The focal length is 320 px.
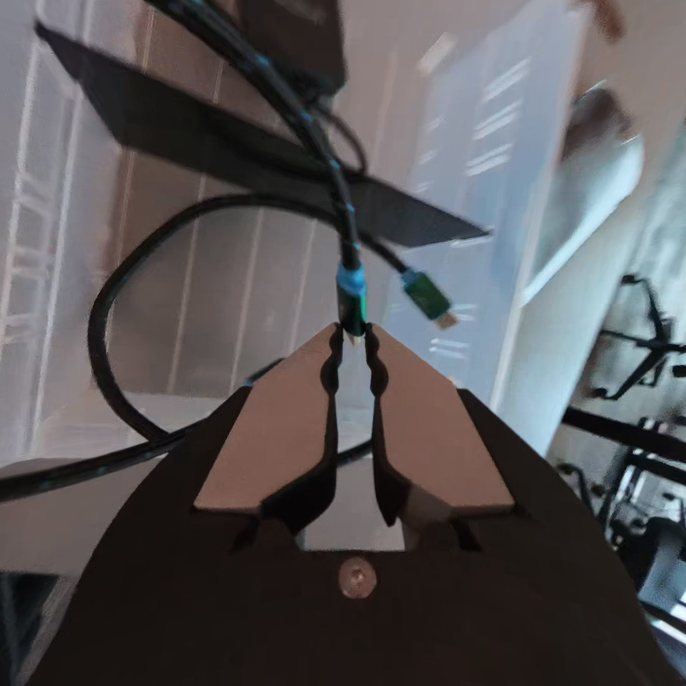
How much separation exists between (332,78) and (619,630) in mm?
254

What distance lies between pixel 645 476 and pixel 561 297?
2.62 meters

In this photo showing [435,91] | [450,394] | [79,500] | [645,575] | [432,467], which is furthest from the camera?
[645,575]

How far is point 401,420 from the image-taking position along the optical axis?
0.08m

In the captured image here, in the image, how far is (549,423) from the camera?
13.73 inches

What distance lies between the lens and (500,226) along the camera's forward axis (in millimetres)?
179

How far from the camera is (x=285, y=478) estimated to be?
6.8 cm

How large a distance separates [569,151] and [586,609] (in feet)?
1.22

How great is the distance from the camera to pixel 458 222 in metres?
0.18

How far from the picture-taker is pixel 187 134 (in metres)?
0.15

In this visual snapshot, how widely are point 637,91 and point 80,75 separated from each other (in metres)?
0.50

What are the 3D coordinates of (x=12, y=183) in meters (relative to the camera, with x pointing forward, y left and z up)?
(0.106, 0.102, 0.049)

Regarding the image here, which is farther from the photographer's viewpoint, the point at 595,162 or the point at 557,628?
the point at 595,162

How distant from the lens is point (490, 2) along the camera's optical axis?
0.639ft

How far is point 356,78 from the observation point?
8.84 inches

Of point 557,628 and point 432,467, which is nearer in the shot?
point 557,628

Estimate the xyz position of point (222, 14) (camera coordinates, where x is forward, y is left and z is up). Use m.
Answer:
(0.073, 0.025, 0.069)

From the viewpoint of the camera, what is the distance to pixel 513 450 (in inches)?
2.89

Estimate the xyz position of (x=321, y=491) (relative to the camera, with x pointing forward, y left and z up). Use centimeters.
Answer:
(7.0, 0.5, -3.3)

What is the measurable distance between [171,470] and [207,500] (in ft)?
0.04

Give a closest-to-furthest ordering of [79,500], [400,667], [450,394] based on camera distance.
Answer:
[400,667] → [450,394] → [79,500]

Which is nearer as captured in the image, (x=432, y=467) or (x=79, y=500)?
(x=432, y=467)

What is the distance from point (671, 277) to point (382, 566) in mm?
2652
